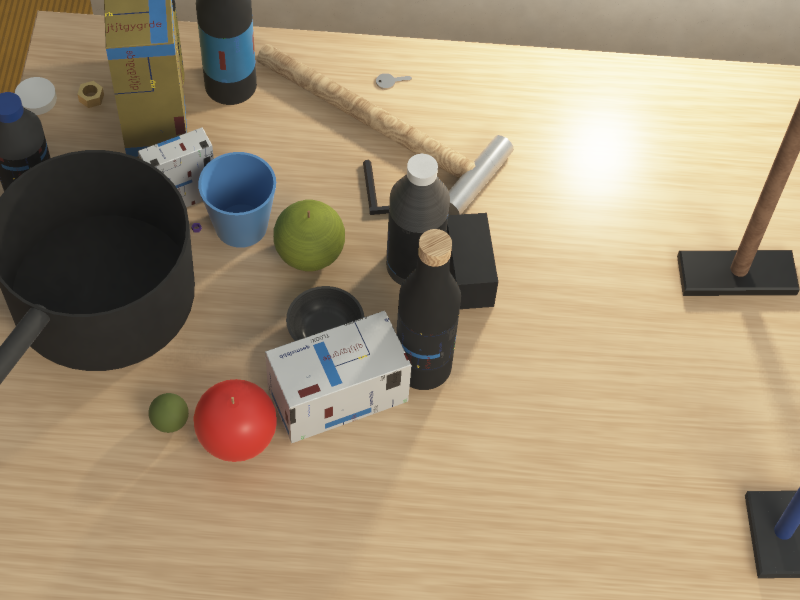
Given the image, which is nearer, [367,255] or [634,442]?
[634,442]

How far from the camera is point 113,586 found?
1.478 m

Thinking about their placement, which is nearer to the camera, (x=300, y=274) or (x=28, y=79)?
(x=300, y=274)

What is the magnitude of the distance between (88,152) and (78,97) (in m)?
0.193

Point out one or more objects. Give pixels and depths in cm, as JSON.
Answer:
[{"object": "cup", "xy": [238, 193], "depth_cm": 169.2}, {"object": "box", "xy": [473, 260], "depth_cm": 162.2}]

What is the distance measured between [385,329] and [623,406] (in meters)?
0.263

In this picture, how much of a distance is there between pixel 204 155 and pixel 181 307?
0.552ft

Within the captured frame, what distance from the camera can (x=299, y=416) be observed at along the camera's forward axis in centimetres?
151.9

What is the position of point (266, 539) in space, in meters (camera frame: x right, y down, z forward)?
(-0.130, 0.232, 1.508)

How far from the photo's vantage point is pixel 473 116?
178.5 cm

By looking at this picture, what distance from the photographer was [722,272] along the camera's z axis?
5.477 ft

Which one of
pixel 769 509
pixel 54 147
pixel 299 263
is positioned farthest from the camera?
pixel 54 147

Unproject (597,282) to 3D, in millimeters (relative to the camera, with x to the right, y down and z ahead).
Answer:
(213, -19, 1675)

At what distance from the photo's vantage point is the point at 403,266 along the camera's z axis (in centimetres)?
163.0

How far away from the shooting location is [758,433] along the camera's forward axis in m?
1.588

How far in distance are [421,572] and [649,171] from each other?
54.8 cm

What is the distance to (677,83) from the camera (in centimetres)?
182.1

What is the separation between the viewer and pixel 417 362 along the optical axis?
155.1cm
